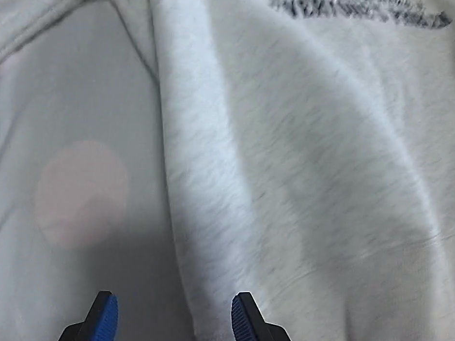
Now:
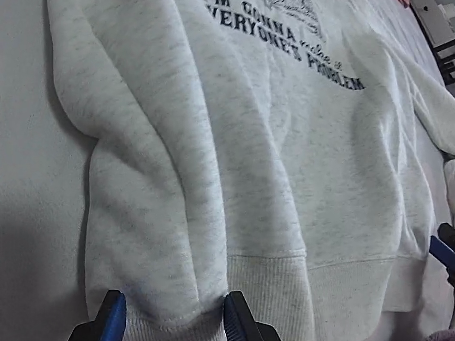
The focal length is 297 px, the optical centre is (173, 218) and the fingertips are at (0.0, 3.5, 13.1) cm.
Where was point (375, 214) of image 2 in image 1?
out of view
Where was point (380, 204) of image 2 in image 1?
out of view
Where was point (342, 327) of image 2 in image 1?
out of view
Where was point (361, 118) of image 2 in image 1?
out of view
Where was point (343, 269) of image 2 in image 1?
out of view
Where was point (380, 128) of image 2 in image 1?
out of view
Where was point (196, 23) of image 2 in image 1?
[282, 30]
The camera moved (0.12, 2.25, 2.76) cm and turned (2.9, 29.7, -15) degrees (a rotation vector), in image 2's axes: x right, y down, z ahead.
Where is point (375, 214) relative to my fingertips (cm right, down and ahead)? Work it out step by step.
Same point in image 1: out of view, so can't triangulate
Depth ≈ 20.3 cm
Right of the camera ≈ 16.6 cm
Down from the camera ≈ -0.4 cm
Offset = (right, down, depth) - fingertips = (16.6, -0.4, 20.3) - (0.0, 3.5, 13.1) = (16.6, -3.9, 7.2) cm
Between the fingers? no
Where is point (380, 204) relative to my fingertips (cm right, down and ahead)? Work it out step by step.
Same point in image 1: out of view, so can't triangulate
Depth ≈ 20.5 cm
Right of the camera ≈ 17.4 cm
Down from the camera ≈ -1.2 cm
Offset = (right, down, depth) - fingertips = (17.4, -1.2, 20.5) - (0.0, 3.5, 13.1) = (17.4, -4.7, 7.4) cm
Between the fingers? no
